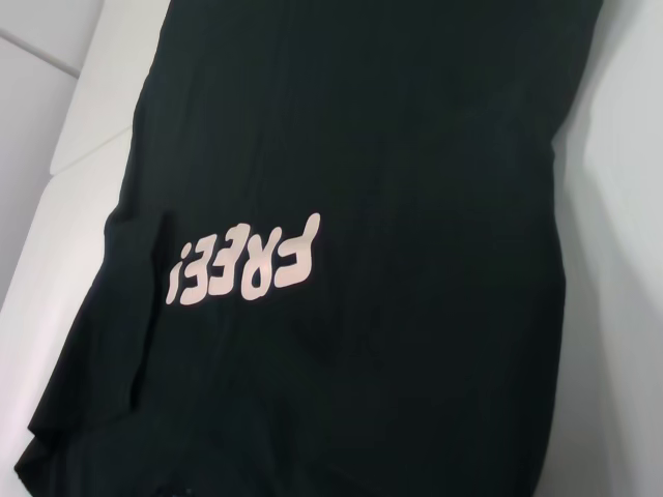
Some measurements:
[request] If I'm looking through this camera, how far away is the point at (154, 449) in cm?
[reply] 41.6
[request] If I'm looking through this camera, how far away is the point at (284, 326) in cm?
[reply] 36.6
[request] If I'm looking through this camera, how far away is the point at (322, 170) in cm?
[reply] 39.6
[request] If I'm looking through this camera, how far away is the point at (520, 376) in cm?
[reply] 24.7
